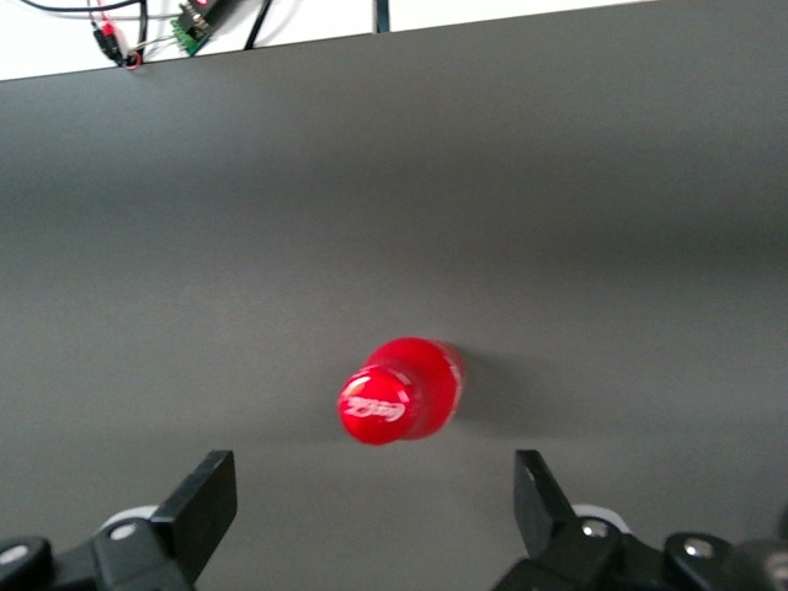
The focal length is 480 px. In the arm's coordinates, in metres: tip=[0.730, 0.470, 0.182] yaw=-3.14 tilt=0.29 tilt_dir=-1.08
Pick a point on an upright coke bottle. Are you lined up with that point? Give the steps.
Upright coke bottle: at (400, 390)
Where the gripper would land: (380, 448)
Gap right in the image ≈ 0.009 m
Gap up in the image ≈ 0.021 m
Image right, in the arm's axes = (cos(yaw), sin(yaw)) = (cos(-3.14), sin(-3.14)) = (-1.000, -0.002)
Image up, in the arm's axes = (-sin(yaw), cos(yaw)) = (0.002, -1.000)
Move = gap right × image right + gap up × image up = 0.009 × (-1.000, -0.002) + 0.021 × (0.002, -1.000) = (-0.009, -0.021) m
New position = tip + move = (0.730, 0.470) + (-0.009, -0.021) = (0.721, 0.449) m
Length of the move = √((-0.009)² + (-0.021)²) = 0.023 m
Lined up (within 0.02 m)? 0.023 ≥ 0.02, so no
